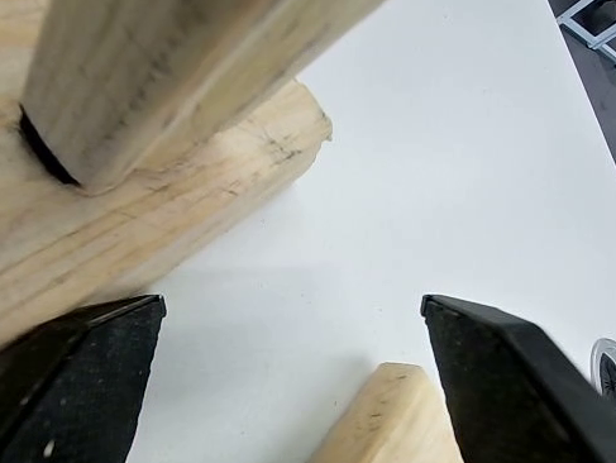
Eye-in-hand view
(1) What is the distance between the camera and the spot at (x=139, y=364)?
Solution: 8.5 cm.
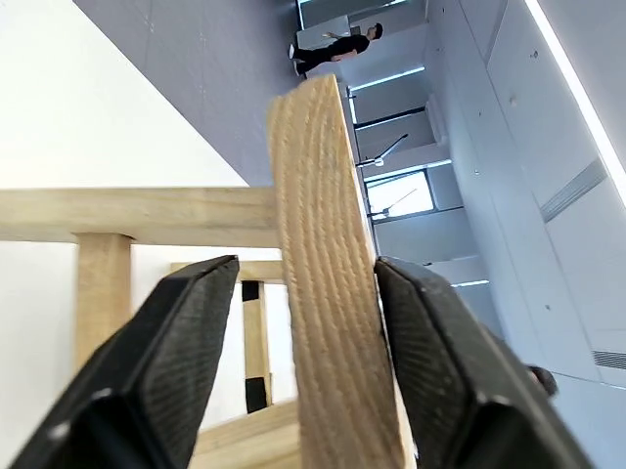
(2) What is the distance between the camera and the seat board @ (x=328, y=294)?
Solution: 9.4 cm.
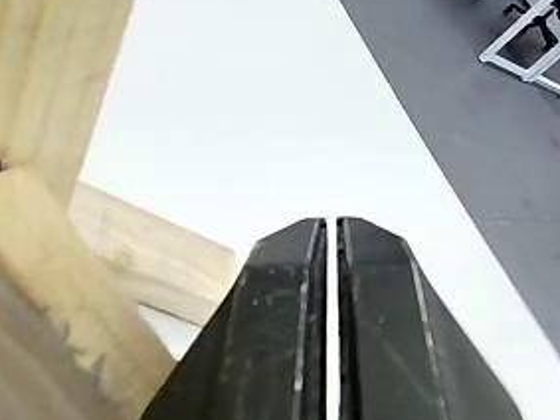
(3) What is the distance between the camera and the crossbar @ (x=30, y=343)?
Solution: 7.9 cm.
